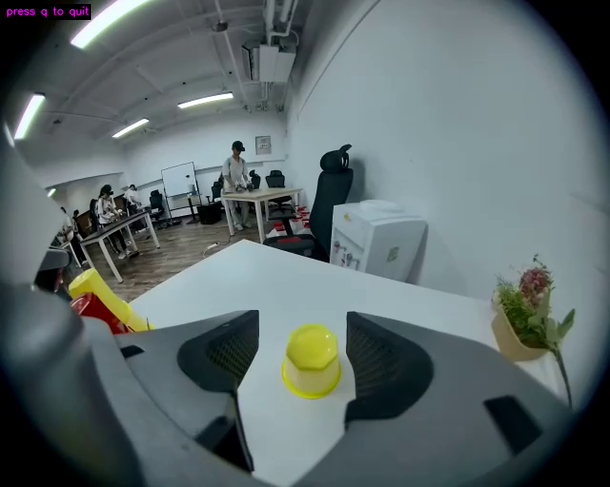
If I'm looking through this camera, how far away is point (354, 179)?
The photo places point (354, 179) at a depth of 957 mm.
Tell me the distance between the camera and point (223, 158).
The range from the camera to point (223, 158) is 3643 mm.
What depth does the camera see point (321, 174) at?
Along the camera's viewing axis, point (321, 174) is 1103 mm out.
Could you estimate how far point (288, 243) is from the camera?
The distance between the lens and point (288, 243) is 786 mm.
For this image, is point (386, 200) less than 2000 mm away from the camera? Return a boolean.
true
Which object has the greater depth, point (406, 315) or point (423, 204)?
Out of point (406, 315) and point (423, 204), the one further from the camera is point (423, 204).
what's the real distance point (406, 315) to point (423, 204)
Straight-line distance, point (406, 315) to point (423, 204): 503 mm.
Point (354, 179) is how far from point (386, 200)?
The actual distance between point (386, 200) and point (354, 179) is close to 359 mm.
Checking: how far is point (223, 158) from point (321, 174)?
Point (223, 158) and point (321, 174) are 4097 mm apart.
